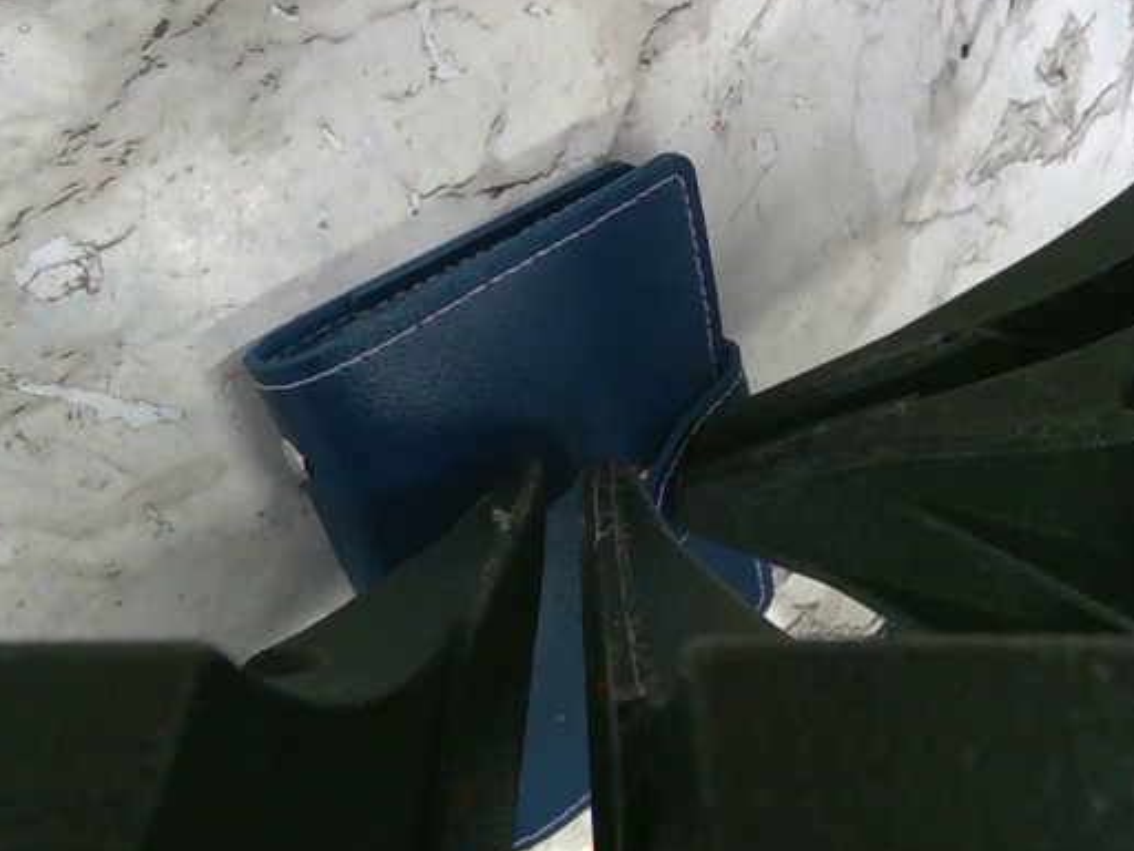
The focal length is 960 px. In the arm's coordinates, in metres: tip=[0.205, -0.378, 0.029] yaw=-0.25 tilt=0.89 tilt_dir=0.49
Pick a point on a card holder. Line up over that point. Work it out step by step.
Card holder: at (503, 357)
Where the gripper would land: (486, 439)
Gap right in the picture ≈ -0.007 m
Gap up in the picture ≈ 0.021 m
Picture right, in the arm's axes = (cos(yaw), sin(yaw)) = (cos(-0.25), sin(-0.25)) = (0.969, -0.247)
Picture up, in the arm's axes = (-sin(yaw), cos(yaw)) = (0.247, 0.969)
Move = gap right × picture right + gap up × picture up = -0.007 × (0.969, -0.247) + 0.021 × (0.247, 0.969) = (-0.002, 0.022) m
Target = tip + move = (0.205, -0.378) + (-0.002, 0.022) = (0.203, -0.356) m
Distance to move = √((-0.002)² + 0.022²) = 0.022 m
Already lined up (within 0.02 m)? 0.022 ≥ 0.02, so no
